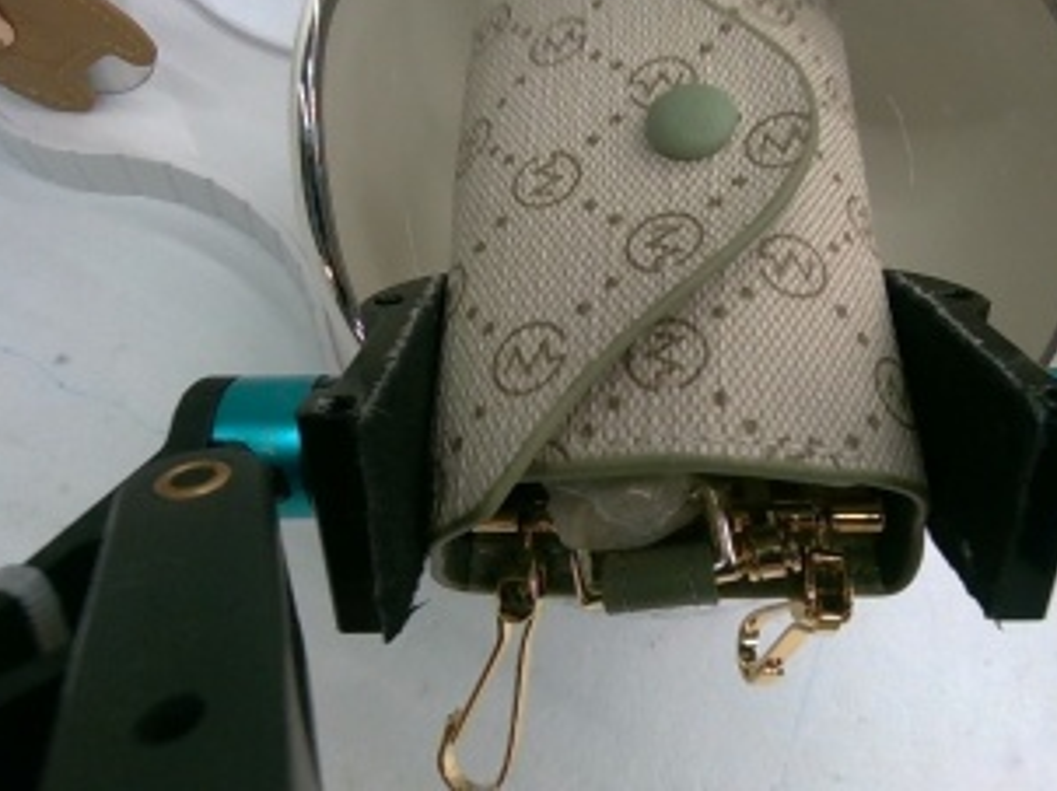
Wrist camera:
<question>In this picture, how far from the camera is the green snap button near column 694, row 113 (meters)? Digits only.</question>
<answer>0.095</answer>
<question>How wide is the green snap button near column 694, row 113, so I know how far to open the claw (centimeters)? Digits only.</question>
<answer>1.1</answer>
